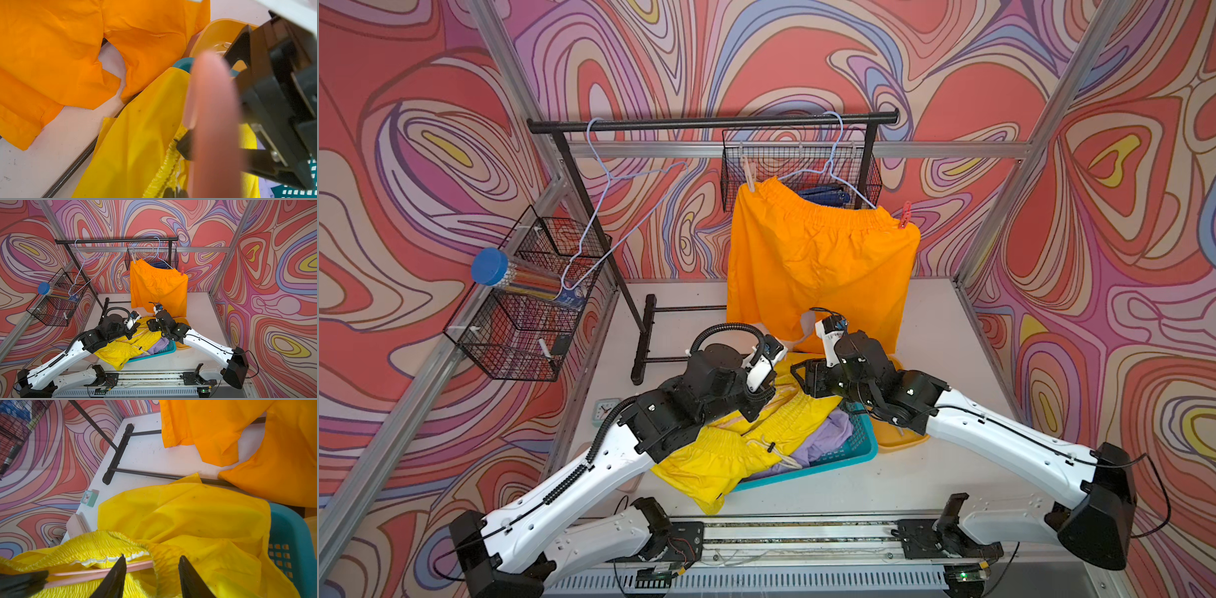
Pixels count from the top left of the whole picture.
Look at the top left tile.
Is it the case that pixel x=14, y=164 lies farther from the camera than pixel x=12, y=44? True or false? true
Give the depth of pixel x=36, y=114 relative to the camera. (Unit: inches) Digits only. 17.1
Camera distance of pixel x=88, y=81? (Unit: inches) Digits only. 17.4
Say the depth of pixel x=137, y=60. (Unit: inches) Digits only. 16.5
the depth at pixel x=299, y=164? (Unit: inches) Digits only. 3.8
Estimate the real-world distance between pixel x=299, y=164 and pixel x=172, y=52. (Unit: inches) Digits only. 12.2
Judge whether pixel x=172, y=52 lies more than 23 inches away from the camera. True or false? false
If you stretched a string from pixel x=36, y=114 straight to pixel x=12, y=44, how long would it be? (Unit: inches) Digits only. 6.2
